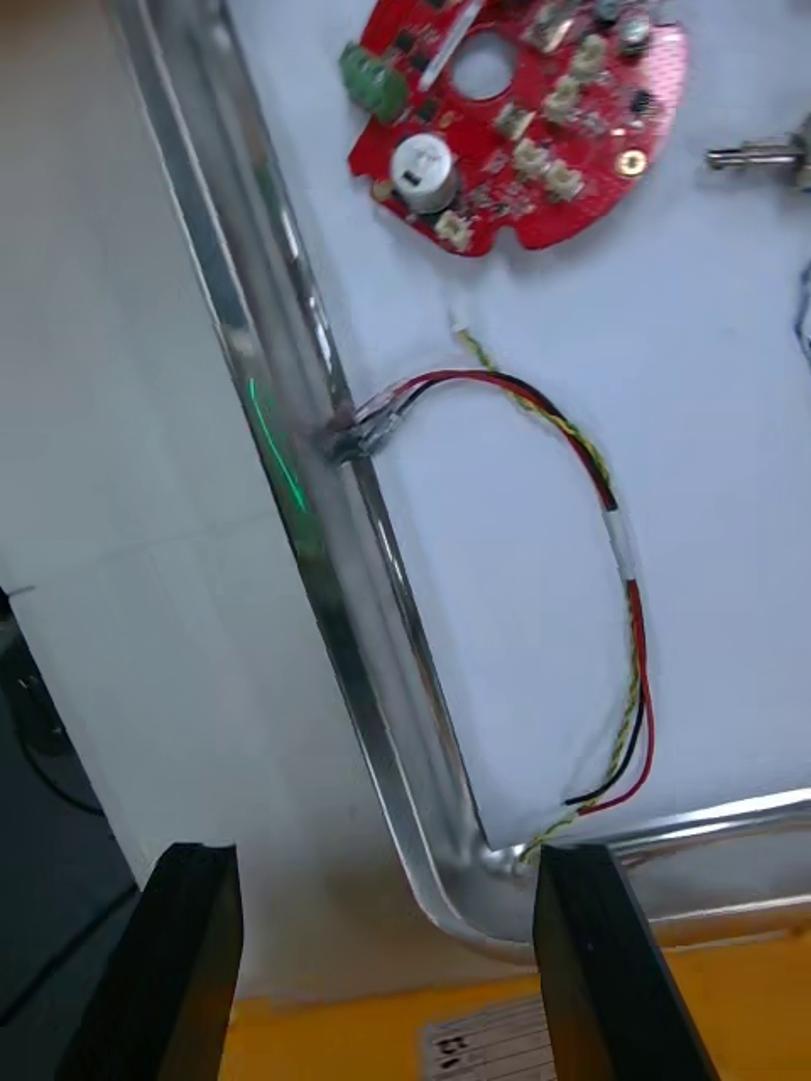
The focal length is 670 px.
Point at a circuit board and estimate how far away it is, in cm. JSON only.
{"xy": [582, 114], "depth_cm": 17.7}
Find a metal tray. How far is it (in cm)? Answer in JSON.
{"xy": [228, 190], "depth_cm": 18.9}
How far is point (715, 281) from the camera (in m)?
0.195
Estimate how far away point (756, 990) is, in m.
0.226
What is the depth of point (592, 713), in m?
0.232
